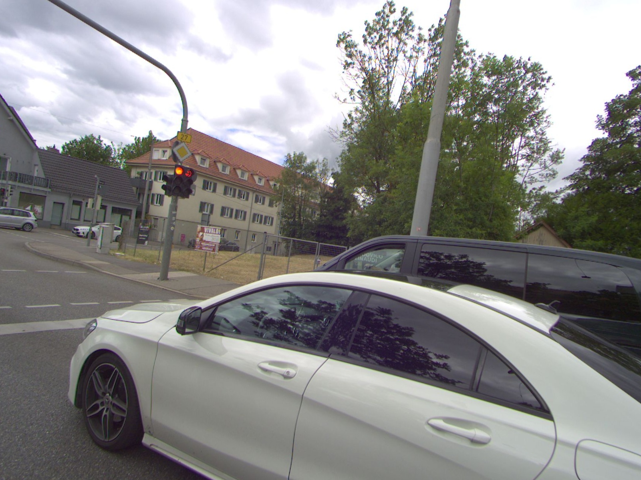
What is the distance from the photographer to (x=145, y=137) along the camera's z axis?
60.0 meters

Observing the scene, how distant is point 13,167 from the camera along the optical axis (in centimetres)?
3784

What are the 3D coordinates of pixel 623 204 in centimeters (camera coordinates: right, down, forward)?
(1550, -176, 2011)

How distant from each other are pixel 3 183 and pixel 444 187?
127 ft

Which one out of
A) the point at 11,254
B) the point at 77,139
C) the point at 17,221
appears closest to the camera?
the point at 11,254

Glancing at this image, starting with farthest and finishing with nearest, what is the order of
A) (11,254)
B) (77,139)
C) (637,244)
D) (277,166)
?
(277,166)
(77,139)
(637,244)
(11,254)

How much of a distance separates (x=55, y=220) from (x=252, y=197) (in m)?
27.5

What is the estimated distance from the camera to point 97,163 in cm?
4869

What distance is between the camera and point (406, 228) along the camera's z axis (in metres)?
10.5

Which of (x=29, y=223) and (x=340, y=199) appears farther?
(x=340, y=199)

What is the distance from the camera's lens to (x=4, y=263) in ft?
36.3

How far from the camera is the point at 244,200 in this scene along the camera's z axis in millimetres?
59178

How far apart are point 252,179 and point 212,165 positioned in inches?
319

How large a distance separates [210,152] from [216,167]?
2.49m

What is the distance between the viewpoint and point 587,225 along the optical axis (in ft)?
65.4

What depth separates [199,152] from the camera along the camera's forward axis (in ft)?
169

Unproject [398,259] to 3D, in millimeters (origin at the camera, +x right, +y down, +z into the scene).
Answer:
(1224, 298, 6226)

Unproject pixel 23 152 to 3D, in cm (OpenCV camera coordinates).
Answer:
(-2851, -803, 3836)

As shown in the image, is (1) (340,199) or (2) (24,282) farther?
(1) (340,199)

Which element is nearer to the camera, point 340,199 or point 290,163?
point 290,163

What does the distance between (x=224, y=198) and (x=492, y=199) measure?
1894 inches

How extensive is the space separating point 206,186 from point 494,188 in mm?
45643

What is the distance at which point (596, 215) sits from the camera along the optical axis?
2001 cm
